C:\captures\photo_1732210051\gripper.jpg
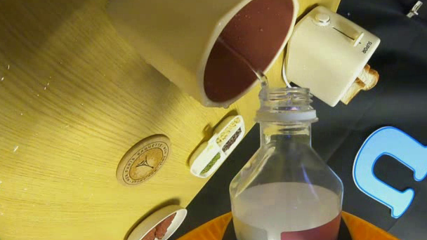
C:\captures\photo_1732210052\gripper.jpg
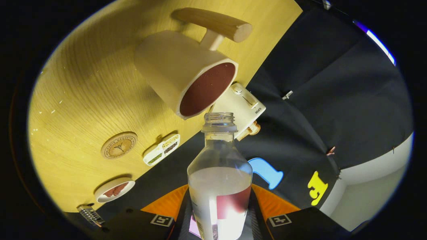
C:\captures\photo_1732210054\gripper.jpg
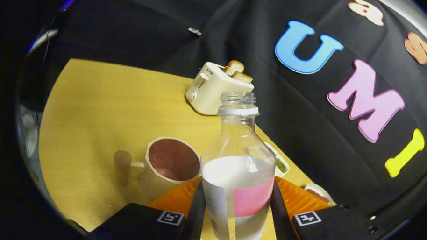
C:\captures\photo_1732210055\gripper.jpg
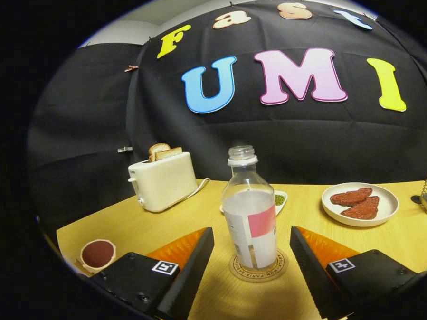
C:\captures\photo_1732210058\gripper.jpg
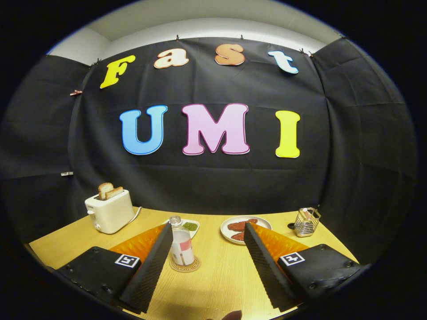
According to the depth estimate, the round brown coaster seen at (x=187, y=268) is 0.260 meters from the camera.
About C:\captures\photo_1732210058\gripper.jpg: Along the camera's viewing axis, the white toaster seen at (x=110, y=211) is 0.428 meters out.
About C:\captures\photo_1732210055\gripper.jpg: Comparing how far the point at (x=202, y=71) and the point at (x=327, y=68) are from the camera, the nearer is the point at (x=327, y=68).
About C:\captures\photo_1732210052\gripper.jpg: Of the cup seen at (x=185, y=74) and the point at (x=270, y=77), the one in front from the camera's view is the cup seen at (x=185, y=74).
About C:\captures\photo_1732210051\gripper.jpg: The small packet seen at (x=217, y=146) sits 0.393 meters from the camera.
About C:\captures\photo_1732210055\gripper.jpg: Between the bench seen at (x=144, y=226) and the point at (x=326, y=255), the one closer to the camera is the point at (x=326, y=255).
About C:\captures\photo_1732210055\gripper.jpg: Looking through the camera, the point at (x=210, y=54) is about 0.628 meters away.
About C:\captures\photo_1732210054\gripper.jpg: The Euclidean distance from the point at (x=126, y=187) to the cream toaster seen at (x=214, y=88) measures 0.382 meters.
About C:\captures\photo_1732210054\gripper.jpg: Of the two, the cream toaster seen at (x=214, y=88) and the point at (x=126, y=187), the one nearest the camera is the point at (x=126, y=187).
